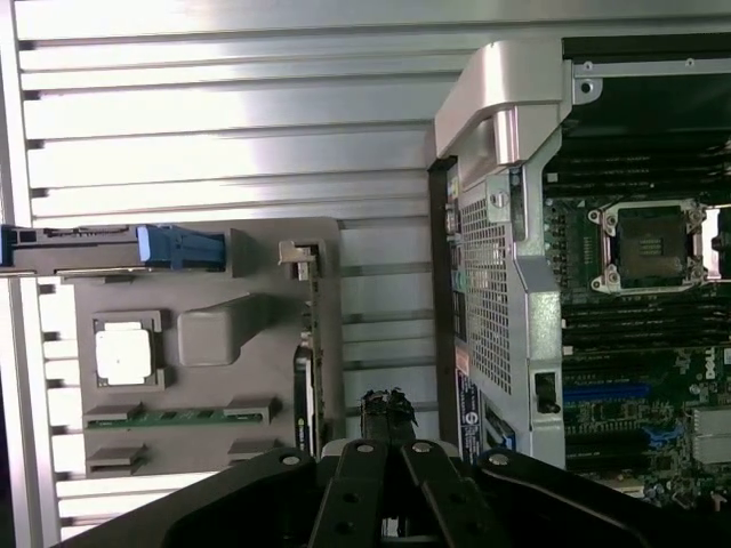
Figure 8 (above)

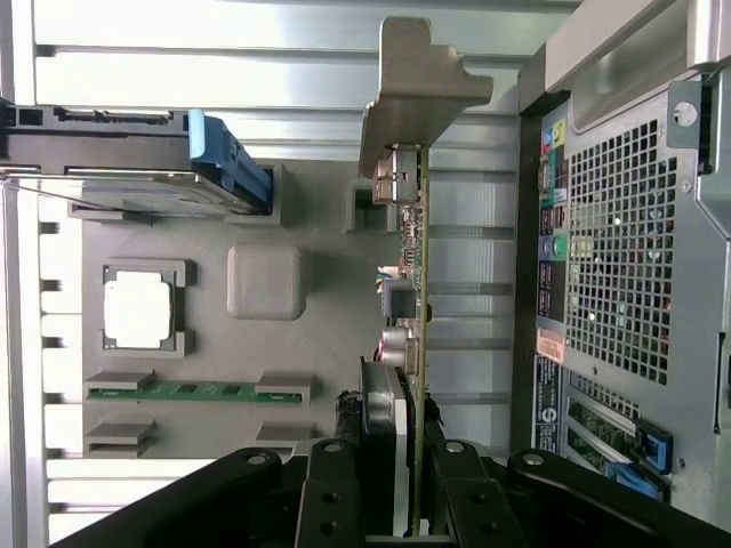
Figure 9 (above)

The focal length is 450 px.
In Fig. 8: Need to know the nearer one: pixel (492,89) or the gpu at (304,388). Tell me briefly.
Pixel (492,89) is nearer.
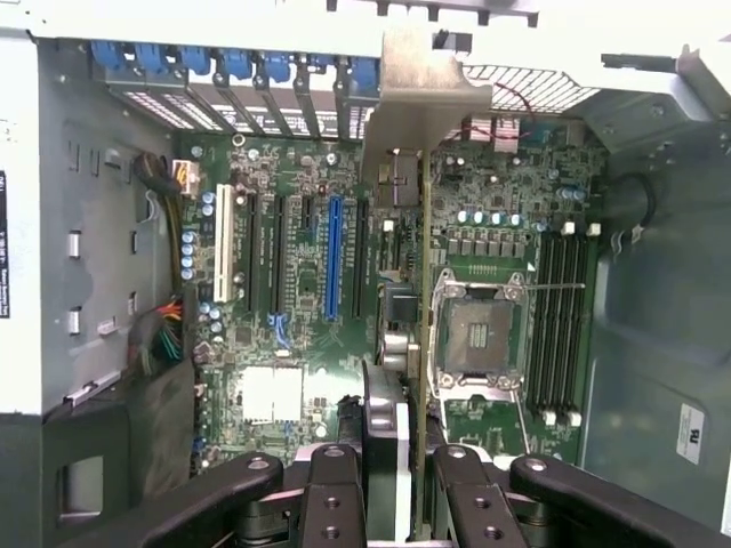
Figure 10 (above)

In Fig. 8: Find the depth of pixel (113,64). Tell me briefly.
It's 14.5 inches away.
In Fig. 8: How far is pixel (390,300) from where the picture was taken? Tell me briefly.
Roughly 15.0 inches from the viewpoint.
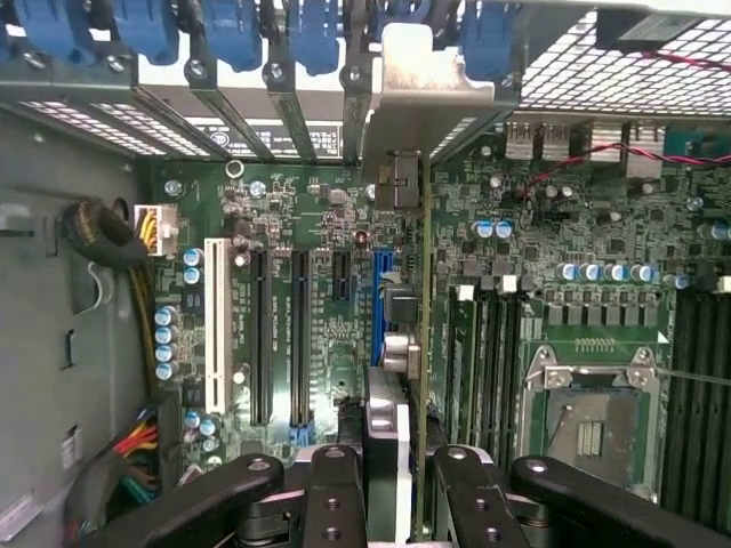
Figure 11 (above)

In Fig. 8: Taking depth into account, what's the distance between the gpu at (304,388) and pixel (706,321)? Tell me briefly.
~13.1 inches
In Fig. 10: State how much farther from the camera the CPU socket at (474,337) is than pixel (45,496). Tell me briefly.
5.8 inches behind.
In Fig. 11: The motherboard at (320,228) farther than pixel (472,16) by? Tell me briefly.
I'd say 5.0 inches.
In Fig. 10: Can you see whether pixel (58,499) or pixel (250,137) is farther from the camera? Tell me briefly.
That's pixel (250,137).
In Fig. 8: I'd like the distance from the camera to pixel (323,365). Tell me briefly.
Roughly 14.7 inches.
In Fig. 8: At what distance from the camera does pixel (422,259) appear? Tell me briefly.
About 15.0 inches from the camera.
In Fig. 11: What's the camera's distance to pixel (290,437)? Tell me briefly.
Roughly 8.9 inches from the viewpoint.
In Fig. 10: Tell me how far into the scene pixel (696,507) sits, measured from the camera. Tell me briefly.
Its depth is about 9.2 inches.
